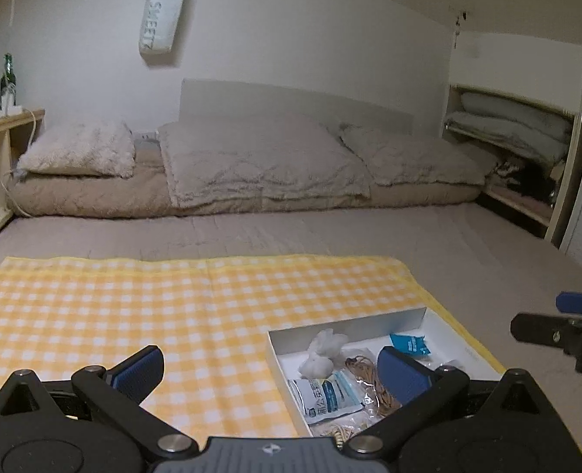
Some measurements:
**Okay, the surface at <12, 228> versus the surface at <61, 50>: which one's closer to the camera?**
the surface at <12, 228>

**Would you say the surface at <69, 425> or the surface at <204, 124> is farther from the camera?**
the surface at <204, 124>

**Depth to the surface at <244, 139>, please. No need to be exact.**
approximately 109 centimetres

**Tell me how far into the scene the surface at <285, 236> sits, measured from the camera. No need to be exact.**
approximately 86 centimetres

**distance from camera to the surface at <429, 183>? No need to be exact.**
approximately 128 centimetres

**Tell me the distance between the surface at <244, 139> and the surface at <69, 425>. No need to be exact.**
approximately 111 centimetres

